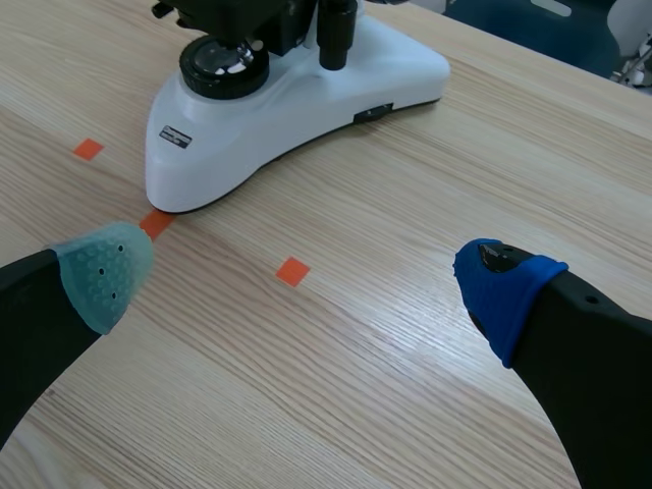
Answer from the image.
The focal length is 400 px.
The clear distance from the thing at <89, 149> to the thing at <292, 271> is 19.6 cm.
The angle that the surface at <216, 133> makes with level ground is 29 degrees.
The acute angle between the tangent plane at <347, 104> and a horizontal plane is 84 degrees.
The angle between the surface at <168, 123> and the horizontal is 21 degrees.
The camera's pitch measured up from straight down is 29 degrees.
